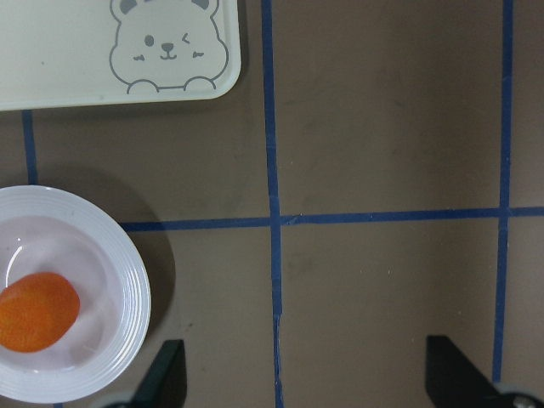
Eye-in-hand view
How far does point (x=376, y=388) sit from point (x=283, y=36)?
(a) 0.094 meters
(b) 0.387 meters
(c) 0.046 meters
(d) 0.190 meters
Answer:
(b) 0.387 meters
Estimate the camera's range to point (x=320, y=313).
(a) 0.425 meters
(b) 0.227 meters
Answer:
(a) 0.425 meters
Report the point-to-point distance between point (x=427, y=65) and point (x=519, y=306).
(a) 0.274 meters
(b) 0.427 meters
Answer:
(a) 0.274 meters
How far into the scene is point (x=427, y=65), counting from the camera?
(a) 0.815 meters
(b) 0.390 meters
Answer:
(b) 0.390 meters
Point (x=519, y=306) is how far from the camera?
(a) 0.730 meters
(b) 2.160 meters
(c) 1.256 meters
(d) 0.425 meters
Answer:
(d) 0.425 meters
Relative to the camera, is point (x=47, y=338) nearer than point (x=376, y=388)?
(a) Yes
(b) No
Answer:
(a) Yes
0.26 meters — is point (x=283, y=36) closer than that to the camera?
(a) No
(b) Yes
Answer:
(a) No
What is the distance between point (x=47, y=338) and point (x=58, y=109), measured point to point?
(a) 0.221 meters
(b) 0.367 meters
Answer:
(a) 0.221 meters
